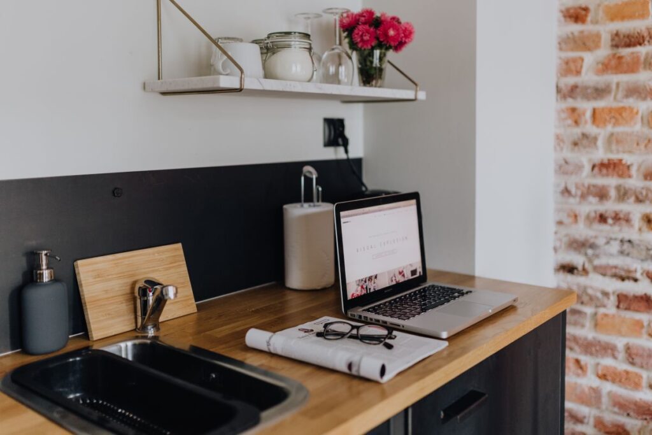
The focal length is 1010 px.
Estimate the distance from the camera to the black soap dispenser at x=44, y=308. Roughly 1.71 meters.
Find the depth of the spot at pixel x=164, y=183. Roughly 1.95 meters.
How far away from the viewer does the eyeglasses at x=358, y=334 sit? Roughly 1.73 meters.
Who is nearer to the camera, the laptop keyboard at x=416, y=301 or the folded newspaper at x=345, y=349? The folded newspaper.
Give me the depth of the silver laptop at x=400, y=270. Roughly 2.05 meters.
